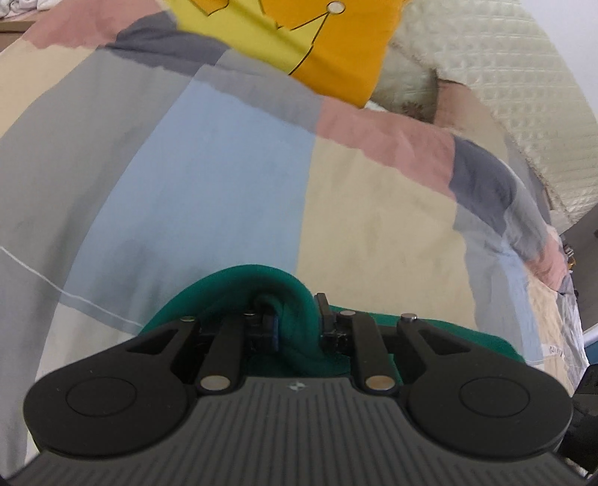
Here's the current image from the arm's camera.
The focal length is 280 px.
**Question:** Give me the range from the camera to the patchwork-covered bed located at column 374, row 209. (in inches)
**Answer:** 9.6

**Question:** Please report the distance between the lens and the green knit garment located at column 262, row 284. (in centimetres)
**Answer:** 11.2

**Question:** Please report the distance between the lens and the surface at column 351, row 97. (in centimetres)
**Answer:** 39.0

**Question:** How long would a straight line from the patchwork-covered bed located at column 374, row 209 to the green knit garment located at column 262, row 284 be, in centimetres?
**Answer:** 16.1

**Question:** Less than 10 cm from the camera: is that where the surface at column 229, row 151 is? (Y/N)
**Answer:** N

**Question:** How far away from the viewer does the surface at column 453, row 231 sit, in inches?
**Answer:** 11.2

